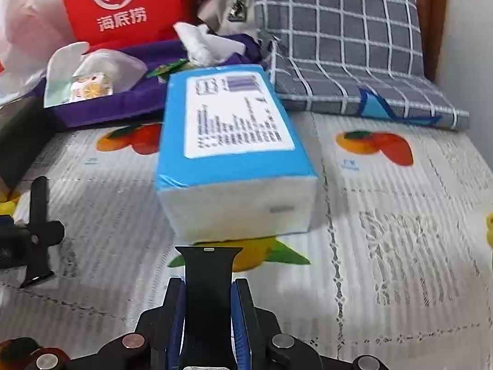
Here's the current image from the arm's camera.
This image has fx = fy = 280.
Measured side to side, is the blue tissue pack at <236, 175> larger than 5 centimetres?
Yes.
